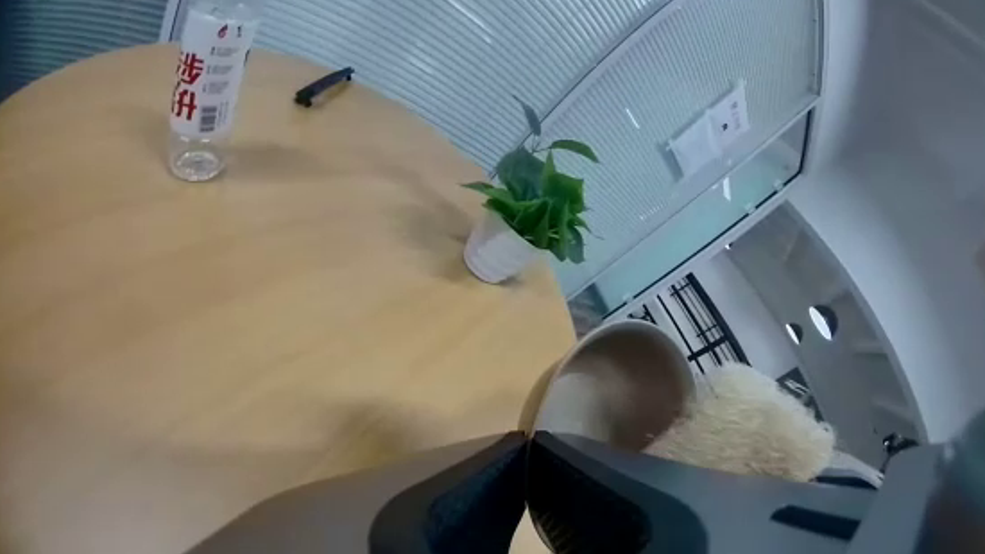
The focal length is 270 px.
Prompt: Estimate the camera's range to the white pot at (498, 253). In mm, please.
Response: 353

Prompt: Set the gripper width for the white pot at (498, 253): how wide is it, in mm?
Response: 87

